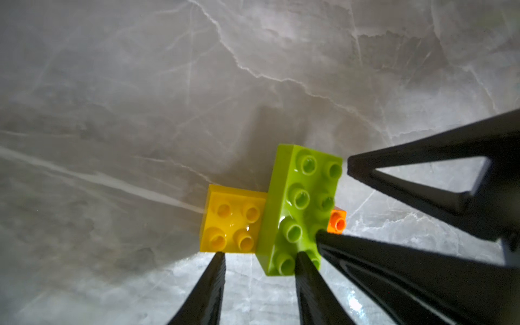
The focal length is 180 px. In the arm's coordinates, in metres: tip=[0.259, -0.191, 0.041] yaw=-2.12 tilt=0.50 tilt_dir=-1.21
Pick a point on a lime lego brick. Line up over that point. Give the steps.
Lime lego brick: at (307, 172)
Where the gripper would land: (258, 263)
Offset right in the image ≈ 0.023 m
Offset up in the image ≈ 0.045 m
Image right, in the arm's axes = (cos(yaw), sin(yaw)) = (cos(-2.12), sin(-2.12)) = (-0.522, -0.853)
Image up, in the arm's axes = (-sin(yaw), cos(yaw)) = (0.853, -0.522)
Move = offset right × image right + offset up × image up = 0.023 × (-0.522, -0.853) + 0.045 × (0.853, -0.522) = (0.026, -0.043) m
New position = tip + move = (0.259, -0.191) + (0.026, -0.043) = (0.285, -0.234) m
Length of the move = √(0.026² + (-0.043)²) = 0.050 m
Lined up already (within 0.02 m)? 0.050 ≥ 0.02, so no
